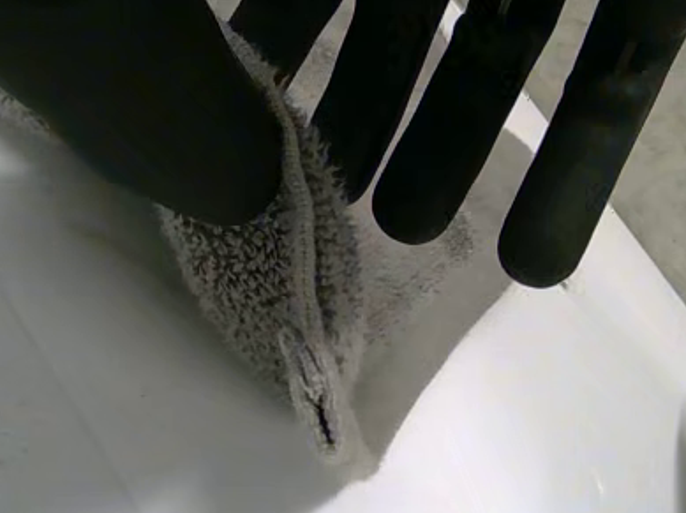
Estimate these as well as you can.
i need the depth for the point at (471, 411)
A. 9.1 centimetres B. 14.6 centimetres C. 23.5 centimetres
C
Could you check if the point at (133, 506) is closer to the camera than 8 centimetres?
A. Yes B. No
B
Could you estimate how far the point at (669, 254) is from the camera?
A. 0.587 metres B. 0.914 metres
A
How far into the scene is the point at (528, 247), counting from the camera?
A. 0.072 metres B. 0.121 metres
B
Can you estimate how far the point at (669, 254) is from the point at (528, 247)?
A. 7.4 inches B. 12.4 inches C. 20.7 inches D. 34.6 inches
C
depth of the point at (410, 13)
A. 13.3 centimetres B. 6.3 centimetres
A
